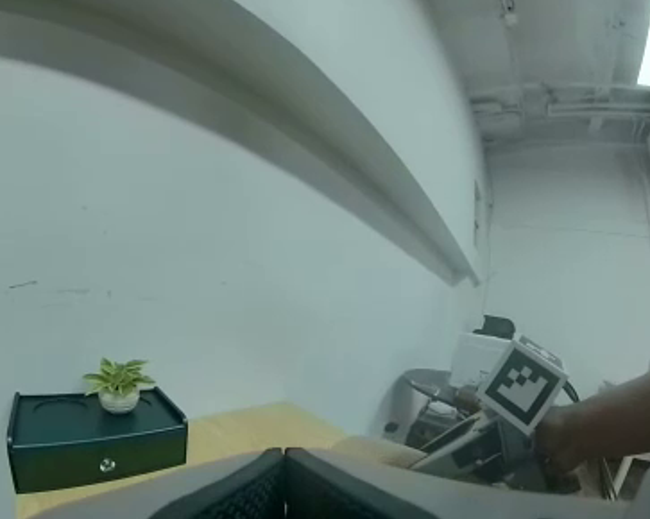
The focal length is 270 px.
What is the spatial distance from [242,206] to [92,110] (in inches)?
13.30

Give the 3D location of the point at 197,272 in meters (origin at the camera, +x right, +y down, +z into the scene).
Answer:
(-0.241, 0.019, 0.481)

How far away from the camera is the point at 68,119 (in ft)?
0.985

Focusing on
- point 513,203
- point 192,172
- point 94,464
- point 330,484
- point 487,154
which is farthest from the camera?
point 487,154

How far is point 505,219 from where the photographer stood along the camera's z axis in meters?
3.088

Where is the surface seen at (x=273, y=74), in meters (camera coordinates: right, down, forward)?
(-0.097, -0.409, 0.553)

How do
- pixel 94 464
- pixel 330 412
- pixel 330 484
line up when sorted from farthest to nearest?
pixel 330 412 → pixel 94 464 → pixel 330 484

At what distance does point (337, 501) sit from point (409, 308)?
145.3 cm

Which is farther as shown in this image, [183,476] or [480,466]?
[480,466]

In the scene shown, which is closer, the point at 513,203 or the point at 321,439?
the point at 321,439

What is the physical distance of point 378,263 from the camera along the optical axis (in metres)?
1.107

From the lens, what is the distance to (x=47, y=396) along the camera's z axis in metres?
0.238

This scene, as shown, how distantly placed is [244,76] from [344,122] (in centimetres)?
27.6

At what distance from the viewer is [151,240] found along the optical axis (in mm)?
411

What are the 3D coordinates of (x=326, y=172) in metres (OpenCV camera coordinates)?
(0.009, -0.261, 0.827)

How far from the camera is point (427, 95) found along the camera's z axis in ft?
3.917

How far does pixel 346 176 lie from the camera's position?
0.916 m

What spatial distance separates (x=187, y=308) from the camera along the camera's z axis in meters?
0.457

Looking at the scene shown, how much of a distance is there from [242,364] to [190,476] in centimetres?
53.8

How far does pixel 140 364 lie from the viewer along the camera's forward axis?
320 millimetres

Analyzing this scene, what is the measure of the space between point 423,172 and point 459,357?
0.830 m

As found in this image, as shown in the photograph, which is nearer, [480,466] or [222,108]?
[480,466]

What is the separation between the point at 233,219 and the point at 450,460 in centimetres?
54.8
